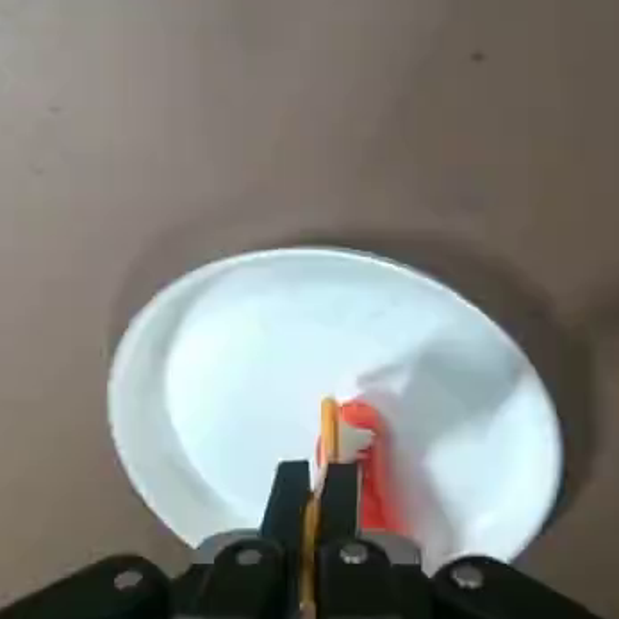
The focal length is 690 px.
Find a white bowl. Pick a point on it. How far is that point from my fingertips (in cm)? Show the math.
Where the fingertips would meet: at (321, 494), depth ≈ 15.6 cm
White bowl: at (227, 364), depth ≈ 28.9 cm
Ahead = object depth - fingertip depth = 28.9 - 15.6 = 13.3 cm
Right of the fingertips ≈ -4.6 cm
Down from the fingertips ≈ -0.8 cm
Distance = √(ahead² + right² + down²) = √(13.3² + (-4.6)² + (-0.8)²) = 14.1 cm
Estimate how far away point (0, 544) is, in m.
0.37
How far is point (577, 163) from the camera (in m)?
0.23
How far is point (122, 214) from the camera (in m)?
0.27
